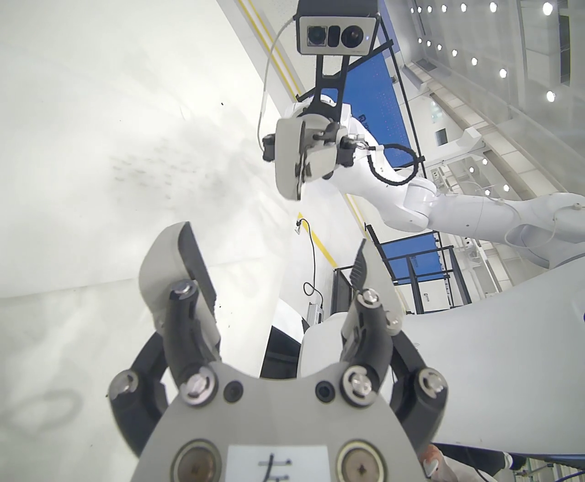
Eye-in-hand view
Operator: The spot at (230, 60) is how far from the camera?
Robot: Looks like 42.0 centimeters.
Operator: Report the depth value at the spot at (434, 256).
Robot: That's 306.2 centimeters.
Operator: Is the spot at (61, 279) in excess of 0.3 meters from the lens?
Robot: No.
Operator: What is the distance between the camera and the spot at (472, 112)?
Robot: 526.5 centimeters.
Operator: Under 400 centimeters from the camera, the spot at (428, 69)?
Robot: No.
